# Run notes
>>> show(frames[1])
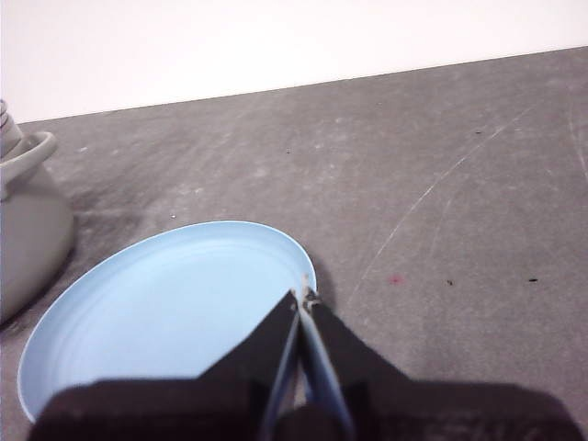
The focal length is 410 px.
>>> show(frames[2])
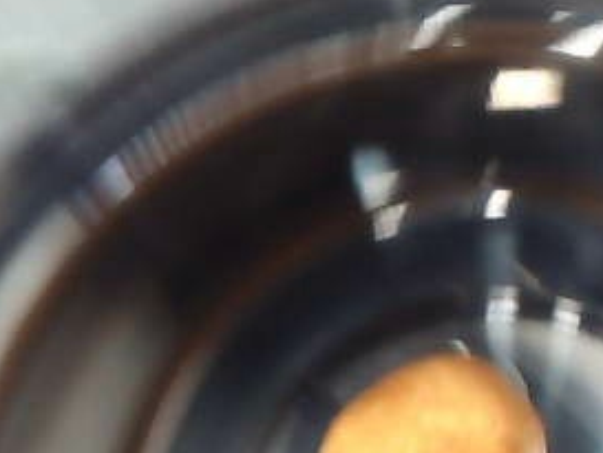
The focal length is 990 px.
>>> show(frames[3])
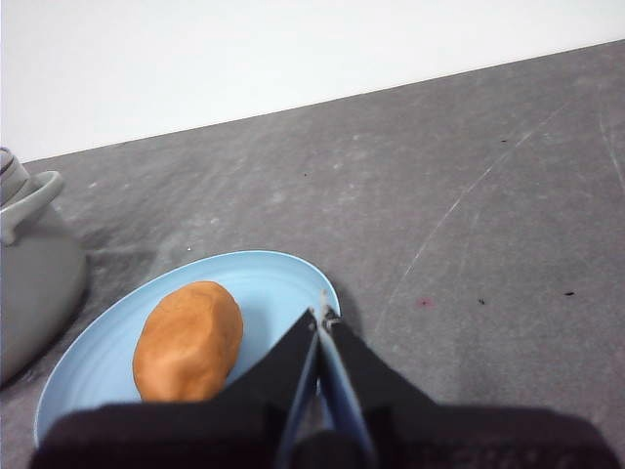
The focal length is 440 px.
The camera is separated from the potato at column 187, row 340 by 24.9 centimetres.
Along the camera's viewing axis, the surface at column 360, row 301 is 32.2 centimetres out.
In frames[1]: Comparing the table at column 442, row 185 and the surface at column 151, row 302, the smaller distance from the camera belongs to the surface at column 151, row 302.
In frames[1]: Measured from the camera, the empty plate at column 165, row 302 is 31.9 centimetres away.
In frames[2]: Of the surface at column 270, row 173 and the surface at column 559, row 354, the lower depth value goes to the surface at column 270, row 173.
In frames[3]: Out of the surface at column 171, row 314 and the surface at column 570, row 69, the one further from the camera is the surface at column 570, row 69.
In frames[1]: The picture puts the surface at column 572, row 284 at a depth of 26.9 centimetres.
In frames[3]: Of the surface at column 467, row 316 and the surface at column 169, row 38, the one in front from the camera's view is the surface at column 467, row 316.
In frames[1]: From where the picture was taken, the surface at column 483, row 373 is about 23.0 centimetres away.
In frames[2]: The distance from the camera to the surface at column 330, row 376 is 27.3 centimetres.
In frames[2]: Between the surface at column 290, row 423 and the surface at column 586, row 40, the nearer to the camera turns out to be the surface at column 586, row 40.
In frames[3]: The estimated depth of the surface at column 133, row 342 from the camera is 33.3 centimetres.
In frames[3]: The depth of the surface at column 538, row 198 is 37.0 centimetres.
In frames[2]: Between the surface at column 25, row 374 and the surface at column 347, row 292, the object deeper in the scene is the surface at column 347, row 292.
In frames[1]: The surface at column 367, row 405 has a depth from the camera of 5.9 centimetres.
